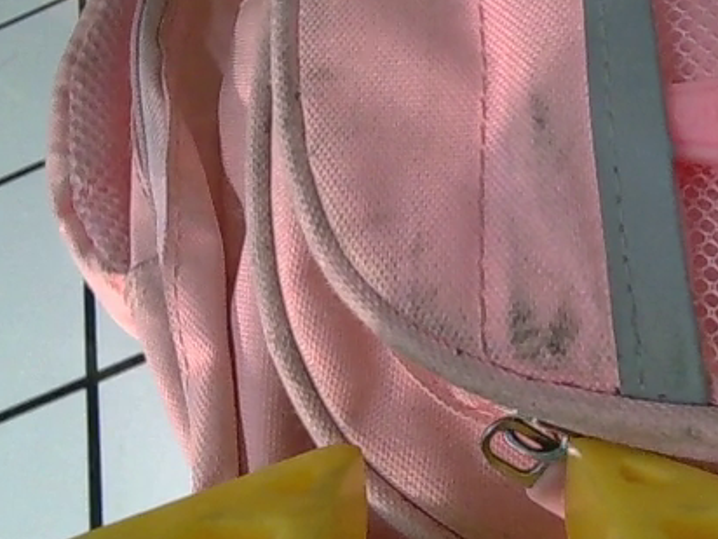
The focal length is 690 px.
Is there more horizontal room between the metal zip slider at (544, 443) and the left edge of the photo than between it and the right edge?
yes
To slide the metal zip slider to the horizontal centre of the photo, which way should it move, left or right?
left
